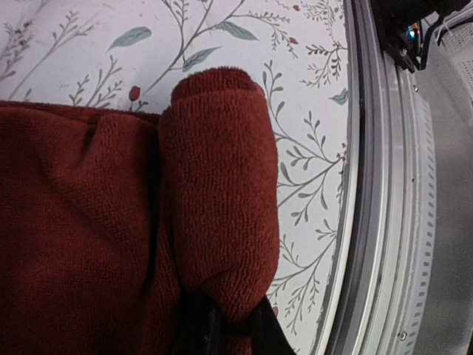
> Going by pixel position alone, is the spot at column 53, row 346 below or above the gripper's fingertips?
below
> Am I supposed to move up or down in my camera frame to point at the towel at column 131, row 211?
up
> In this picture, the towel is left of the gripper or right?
left
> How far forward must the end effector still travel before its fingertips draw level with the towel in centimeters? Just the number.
0.6
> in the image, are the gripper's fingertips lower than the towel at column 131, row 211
yes
